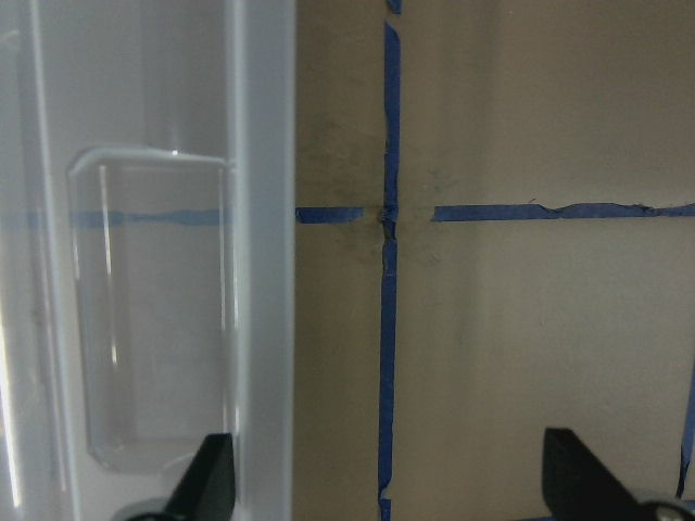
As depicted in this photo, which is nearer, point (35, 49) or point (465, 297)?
point (35, 49)

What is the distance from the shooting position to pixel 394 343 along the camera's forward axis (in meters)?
0.339

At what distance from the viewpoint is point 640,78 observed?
1.074ft

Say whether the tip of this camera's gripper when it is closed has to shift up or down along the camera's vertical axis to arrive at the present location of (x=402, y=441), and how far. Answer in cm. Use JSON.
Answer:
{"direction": "down", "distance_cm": 7.0}

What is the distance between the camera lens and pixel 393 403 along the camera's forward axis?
34.7 centimetres

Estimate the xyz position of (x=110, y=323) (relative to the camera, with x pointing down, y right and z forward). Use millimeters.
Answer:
(41, -151, 310)

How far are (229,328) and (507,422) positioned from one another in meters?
0.208

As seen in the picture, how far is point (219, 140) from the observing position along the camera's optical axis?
0.981 ft

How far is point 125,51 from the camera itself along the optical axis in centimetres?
28.3

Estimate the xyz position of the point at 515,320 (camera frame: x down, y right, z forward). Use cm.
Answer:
(4.4, 11.2, 34.8)

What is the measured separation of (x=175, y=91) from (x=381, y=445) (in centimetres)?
26.6

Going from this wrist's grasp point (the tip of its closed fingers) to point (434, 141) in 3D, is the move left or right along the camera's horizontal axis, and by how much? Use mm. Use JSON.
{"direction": "right", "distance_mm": 40}

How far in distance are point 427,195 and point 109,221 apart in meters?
0.195

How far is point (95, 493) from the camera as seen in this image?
324 mm

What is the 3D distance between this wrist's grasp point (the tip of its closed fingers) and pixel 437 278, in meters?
0.186

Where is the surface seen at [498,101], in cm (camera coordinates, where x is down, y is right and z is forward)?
(-9.9, 9.2, 31.8)

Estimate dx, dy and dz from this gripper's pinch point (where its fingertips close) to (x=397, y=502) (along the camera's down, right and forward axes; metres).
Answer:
(0.117, 0.021, 0.202)

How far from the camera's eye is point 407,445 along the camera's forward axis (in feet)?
1.163

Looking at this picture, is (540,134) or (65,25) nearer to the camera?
(65,25)

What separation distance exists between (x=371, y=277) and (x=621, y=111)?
0.198 meters

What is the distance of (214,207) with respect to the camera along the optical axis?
1.003 ft

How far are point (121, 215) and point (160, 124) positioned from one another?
0.193ft

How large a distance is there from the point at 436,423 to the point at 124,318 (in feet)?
0.721

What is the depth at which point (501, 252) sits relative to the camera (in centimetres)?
33.7
